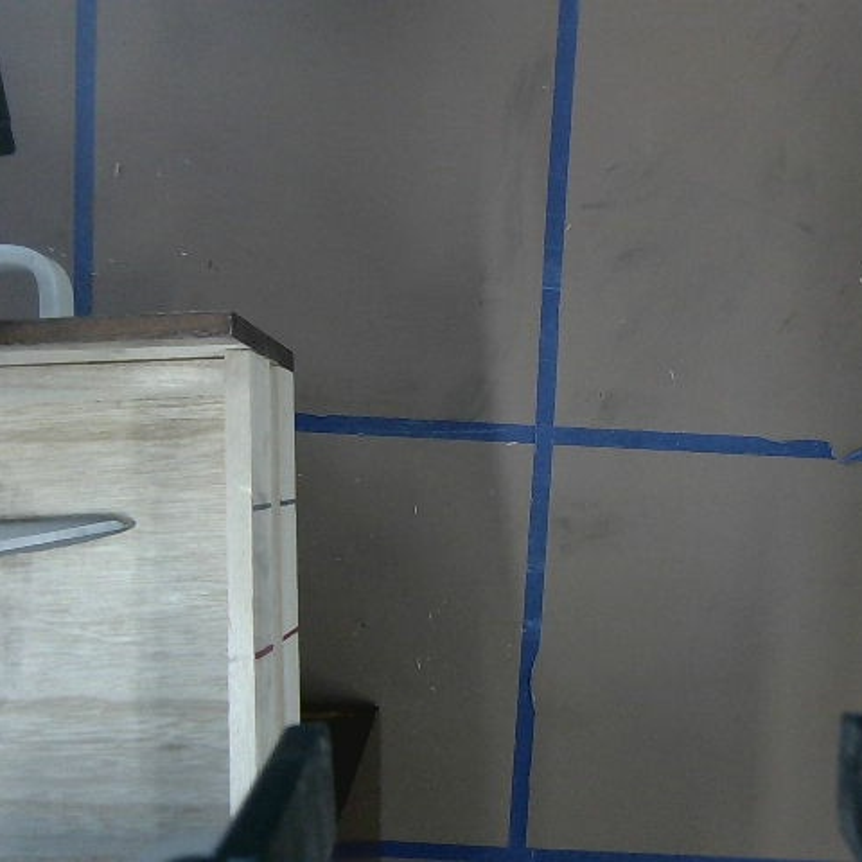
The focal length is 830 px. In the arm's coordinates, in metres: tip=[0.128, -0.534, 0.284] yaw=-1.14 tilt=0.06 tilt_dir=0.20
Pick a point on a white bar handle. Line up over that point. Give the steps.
White bar handle: pixel (8, 259)
Going straight down, the gripper lands at: (538, 515)
Gap right in the picture ~ -0.197 m
Gap up in the picture ~ 0.119 m
Picture right, in the arm's axes = (cos(yaw), sin(yaw)) = (cos(-1.14), sin(-1.14)) = (0.418, -0.909)
Picture up, in the arm's axes = (-sin(yaw), cos(yaw)) = (0.909, 0.418)
Move = gap right * picture right + gap up * picture up = -0.197 * (0.418, -0.909) + 0.119 * (0.909, 0.418) = (0.026, 0.229) m
Goal = tip + move = (0.128, -0.534) + (0.026, 0.229) = (0.154, -0.305) m
Length of the move = sqrt(0.026**2 + 0.229**2) = 0.230 m
Lined up before the move (within 0.02 m)? 0.230 >= 0.02, so no
